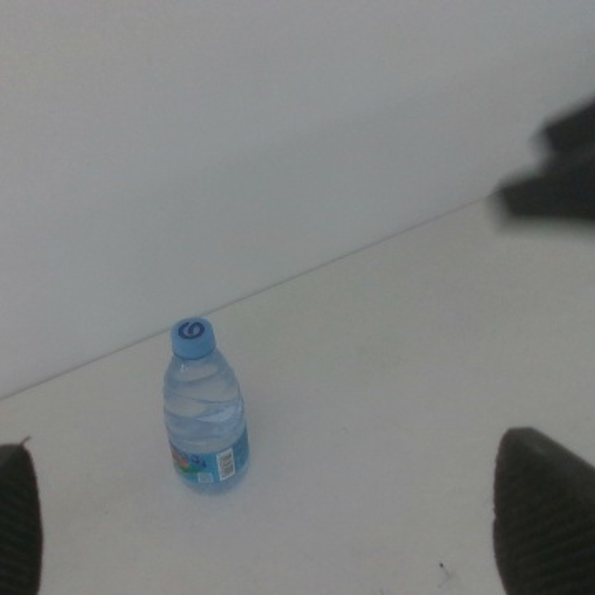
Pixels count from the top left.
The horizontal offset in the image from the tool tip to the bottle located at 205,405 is 0.03 meters to the left.
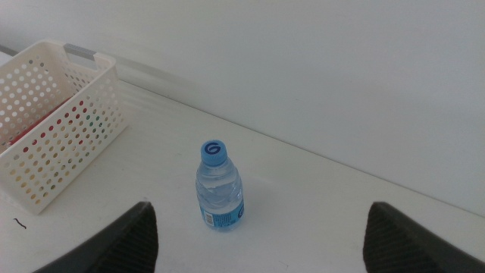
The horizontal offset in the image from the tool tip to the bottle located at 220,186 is 0.04 meters to the left.
